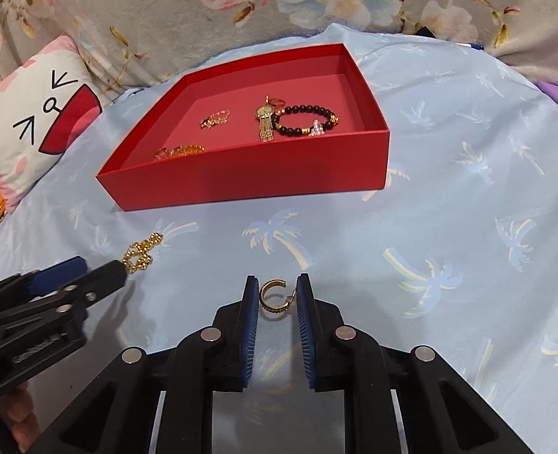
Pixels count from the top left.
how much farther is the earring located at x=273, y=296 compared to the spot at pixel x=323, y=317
Roughly 5.2 cm.
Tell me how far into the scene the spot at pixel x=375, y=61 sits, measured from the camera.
It's about 29.7 cm away.
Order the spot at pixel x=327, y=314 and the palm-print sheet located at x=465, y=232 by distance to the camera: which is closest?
the spot at pixel x=327, y=314
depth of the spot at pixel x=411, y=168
Roughly 18.2 cm from the viewpoint.
